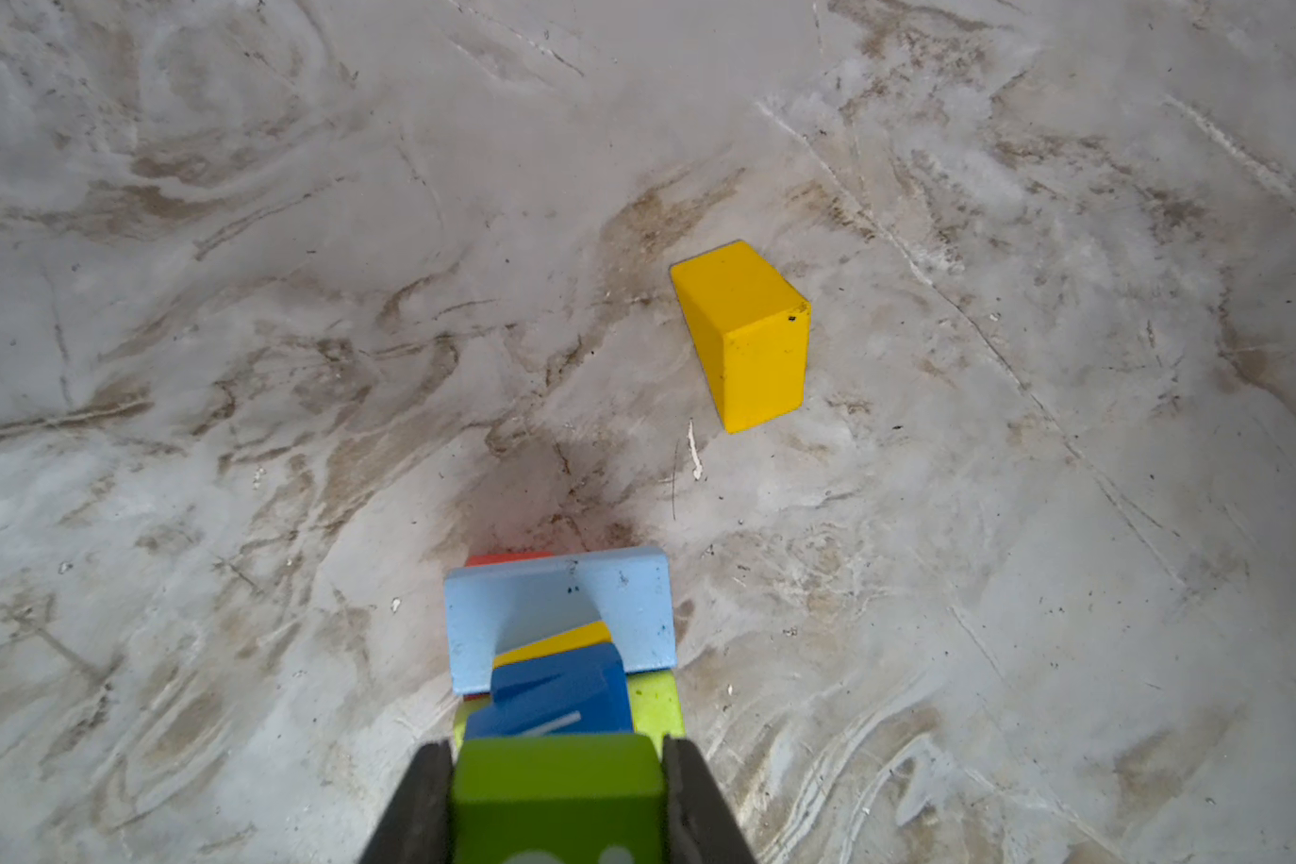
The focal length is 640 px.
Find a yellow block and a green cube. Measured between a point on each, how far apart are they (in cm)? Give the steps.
Yellow block: at (743, 308), depth ≈ 19.9 cm
Green cube: at (555, 800), depth ≈ 8.2 cm
Offset in the image plane ≈ 9.6 cm
Depth offset = 19.9 - 8.2 = 11.7 cm
Total distance = √(offset in the image plane² + depth offset²) = √(9.6² + 11.7²) = 15.1 cm
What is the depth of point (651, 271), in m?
0.222
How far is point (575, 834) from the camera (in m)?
0.082
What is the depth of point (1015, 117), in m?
0.235
